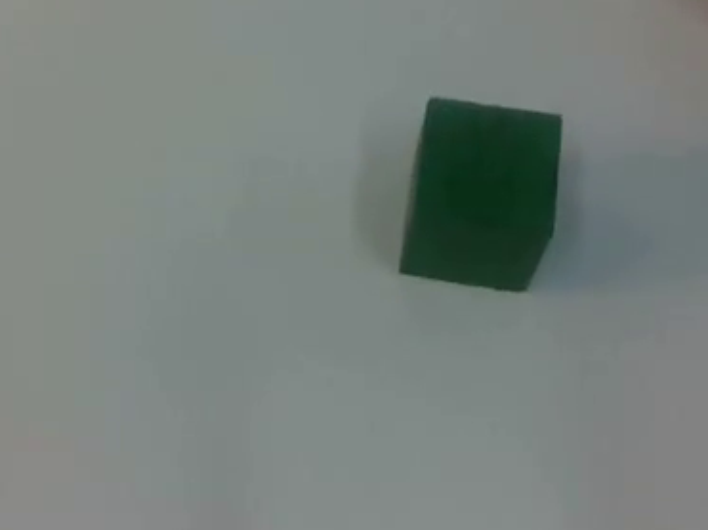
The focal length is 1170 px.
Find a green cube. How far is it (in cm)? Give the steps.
Position in the image: (483, 189)
Opposite edges: (471, 285), (497, 108)
Apparent size = √((497 - 471)² + (285 - 108)²) = 179 px
True size ≈ 6.6 cm
Depth = focal length × true size / apparent size = 1170 × 6.6 / 179 = 43.1 cm
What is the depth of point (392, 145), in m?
0.47
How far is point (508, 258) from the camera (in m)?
0.42
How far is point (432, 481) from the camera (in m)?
0.41
